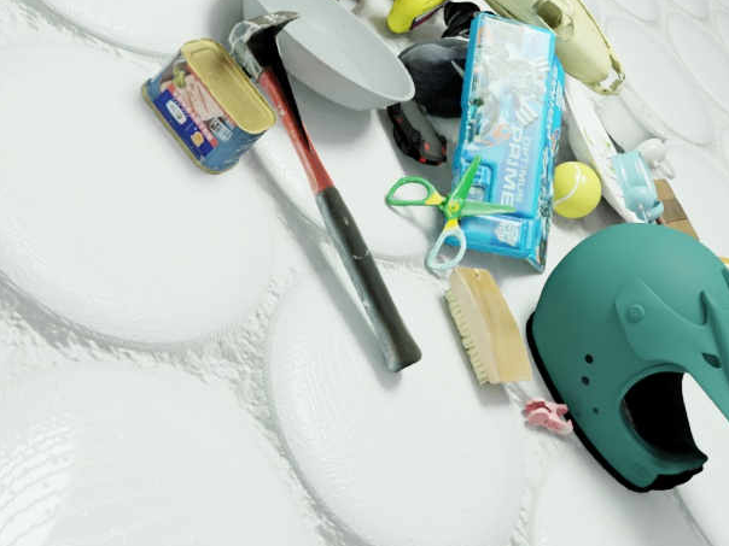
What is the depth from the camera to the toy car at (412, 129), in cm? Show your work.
Opposite edges: (391, 105), (439, 165)
Real span across the line of sight ≈ 7.8 cm
Span in pixels = √((439 - 391)² + (165 - 105)²) = 77 px
Focal length ≈ 1110 px
Distance = focal length × real span / span in pixels = 1110 × 7.8 / 77 = 112.4 cm
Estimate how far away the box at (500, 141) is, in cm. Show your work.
Opposite edges: (518, 21), (493, 254)
Real span across the line of sight ≈ 24.4 cm
Span in pixels = √((518 - 493)² + (254 - 21)²) = 234 px
Distance = focal length × real span / span in pixels = 1110 × 24.4 / 234 = 115.7 cm
